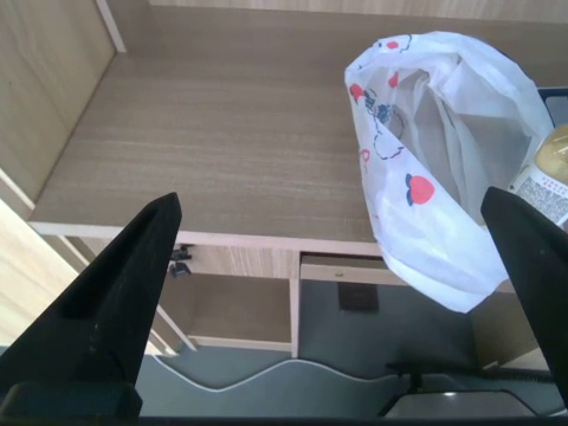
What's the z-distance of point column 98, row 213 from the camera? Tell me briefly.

44.8 centimetres or so.

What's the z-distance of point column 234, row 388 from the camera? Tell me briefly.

98.4 centimetres or so.

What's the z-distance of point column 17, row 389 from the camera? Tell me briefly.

6.4 centimetres or so.

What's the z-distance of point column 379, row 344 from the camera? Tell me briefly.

104.4 centimetres or so.

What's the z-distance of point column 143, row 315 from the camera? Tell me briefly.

10.2 centimetres or so.

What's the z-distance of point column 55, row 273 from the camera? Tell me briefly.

58.0 centimetres or so.

